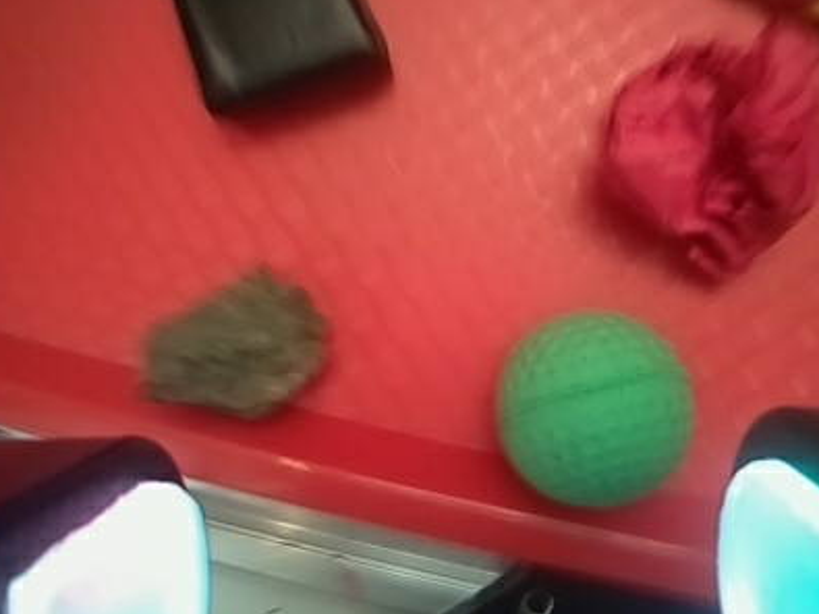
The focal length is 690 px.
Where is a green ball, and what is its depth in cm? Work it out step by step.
Location: (596, 407)
Opposite edges: (498, 410), (693, 410)
Apparent size = 693 − 498 = 195 px
Physical size ≈ 4.1 cm
Distance = focal length × physical size ÷ apparent size = 690 × 4.1 ÷ 195 = 14.5 cm
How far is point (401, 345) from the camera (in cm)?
16.8
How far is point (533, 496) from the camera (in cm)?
16.0
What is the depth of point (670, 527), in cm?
15.9
